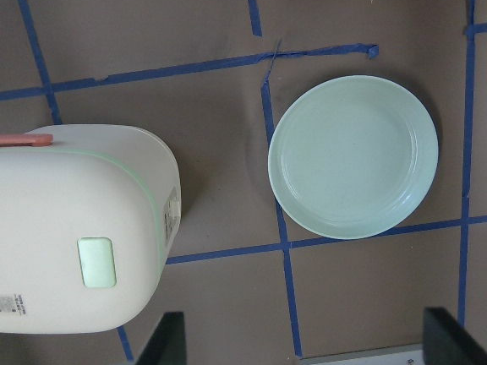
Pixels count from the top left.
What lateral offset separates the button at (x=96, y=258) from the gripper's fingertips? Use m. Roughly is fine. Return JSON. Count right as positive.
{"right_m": -0.15}
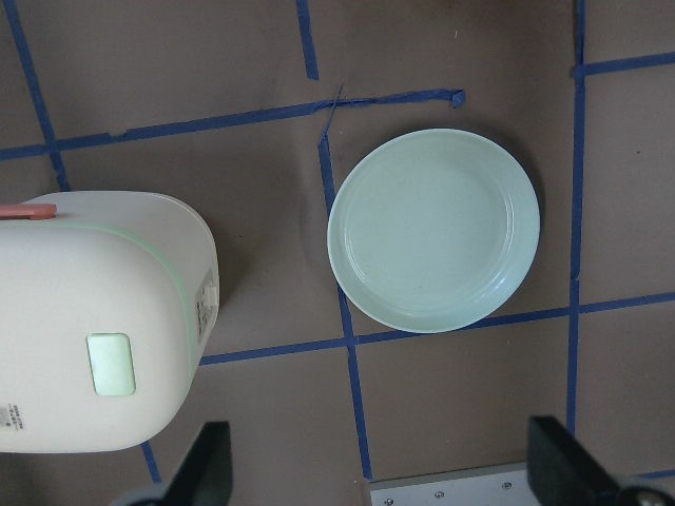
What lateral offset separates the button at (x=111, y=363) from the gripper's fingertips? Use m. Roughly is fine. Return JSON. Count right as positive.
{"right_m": -0.16}
